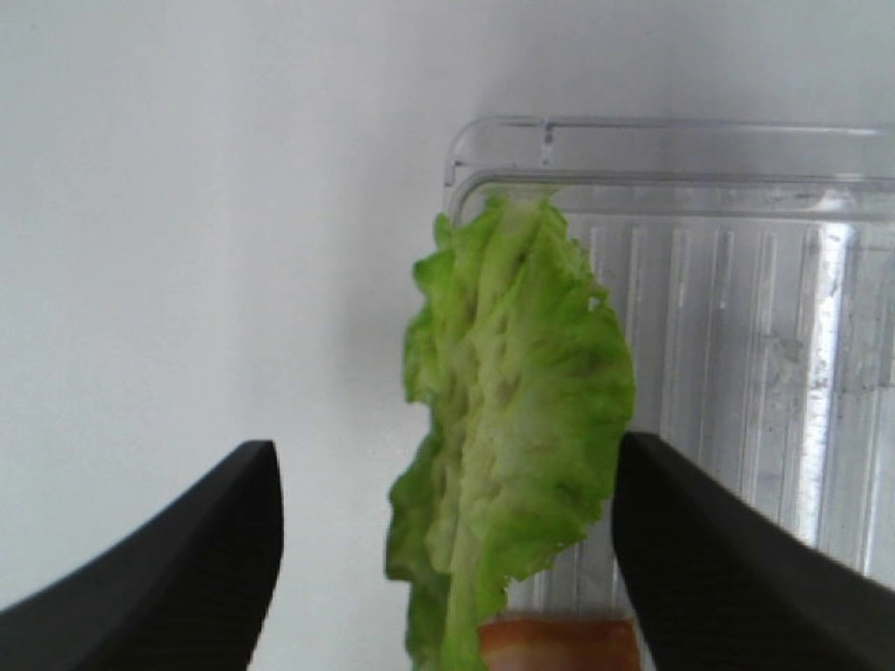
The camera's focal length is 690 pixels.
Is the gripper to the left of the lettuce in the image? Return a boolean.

True

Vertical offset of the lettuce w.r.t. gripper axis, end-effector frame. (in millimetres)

Roughly 21 millimetres up.

